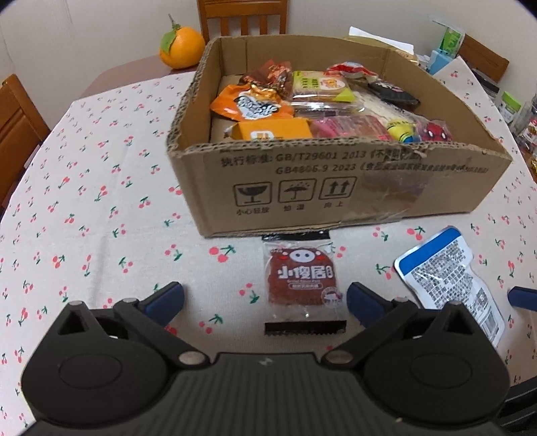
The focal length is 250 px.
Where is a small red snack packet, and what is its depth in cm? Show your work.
Pixel: (302, 279)
Endpoints: (267, 284), (336, 282)
Size in the image = √((336 - 267)² + (284 - 282)²) = 69 px
Real size ≈ 4.4 cm
Depth = focal length × real size / size in the image = 250 × 4.4 / 69 = 15.9 cm
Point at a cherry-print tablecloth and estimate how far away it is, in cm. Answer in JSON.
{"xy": [101, 201], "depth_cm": 19.2}
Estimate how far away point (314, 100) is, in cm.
20.1
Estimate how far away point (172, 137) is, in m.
0.112
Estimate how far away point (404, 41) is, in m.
0.891
